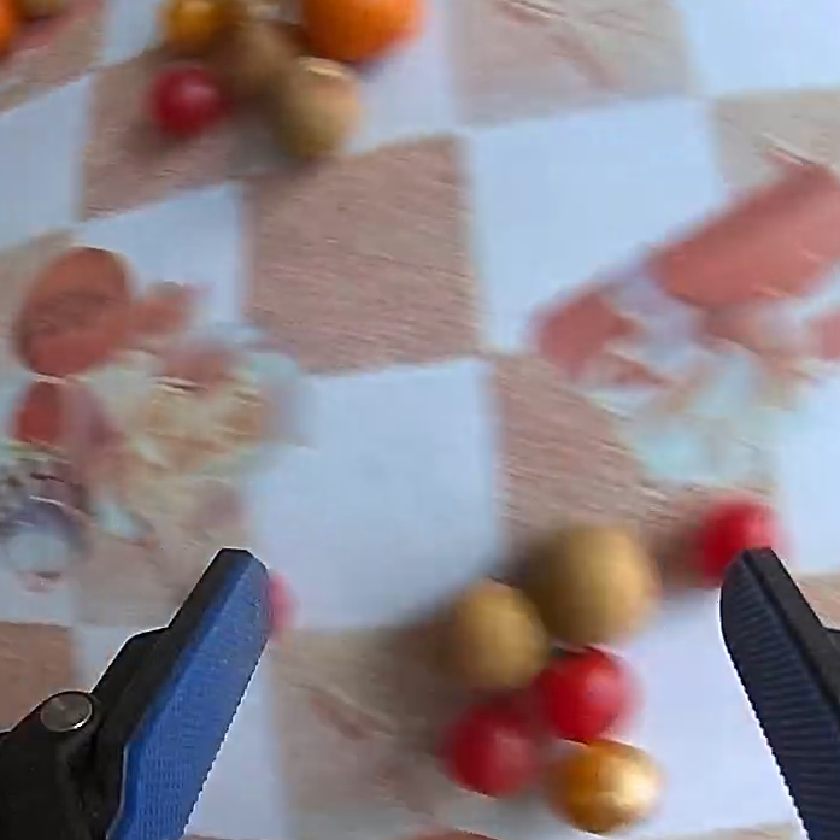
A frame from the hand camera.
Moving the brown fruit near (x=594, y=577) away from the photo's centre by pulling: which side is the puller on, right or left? right
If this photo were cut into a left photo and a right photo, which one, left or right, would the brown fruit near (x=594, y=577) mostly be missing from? left
